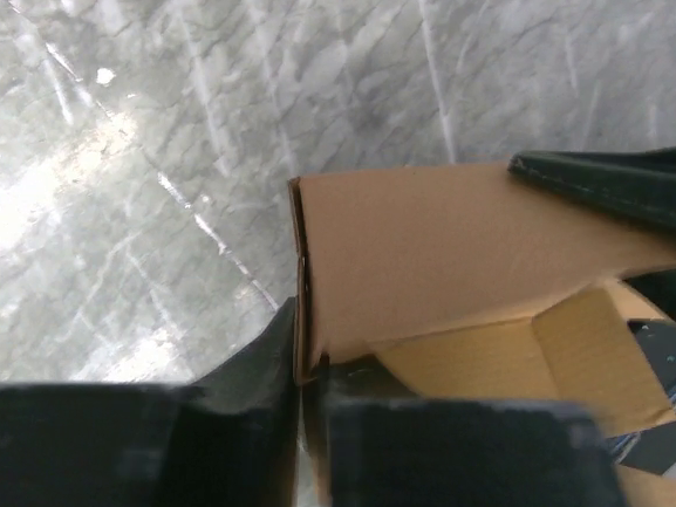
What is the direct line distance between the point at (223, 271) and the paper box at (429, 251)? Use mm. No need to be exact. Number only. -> 130
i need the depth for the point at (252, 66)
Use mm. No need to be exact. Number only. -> 194
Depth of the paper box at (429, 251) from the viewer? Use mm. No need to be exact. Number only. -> 104
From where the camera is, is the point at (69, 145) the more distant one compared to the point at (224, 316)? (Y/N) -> N
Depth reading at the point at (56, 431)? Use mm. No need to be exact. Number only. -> 33
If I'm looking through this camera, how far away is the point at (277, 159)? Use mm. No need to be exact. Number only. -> 206
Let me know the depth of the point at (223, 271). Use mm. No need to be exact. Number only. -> 211
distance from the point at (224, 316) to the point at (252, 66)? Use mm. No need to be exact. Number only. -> 113
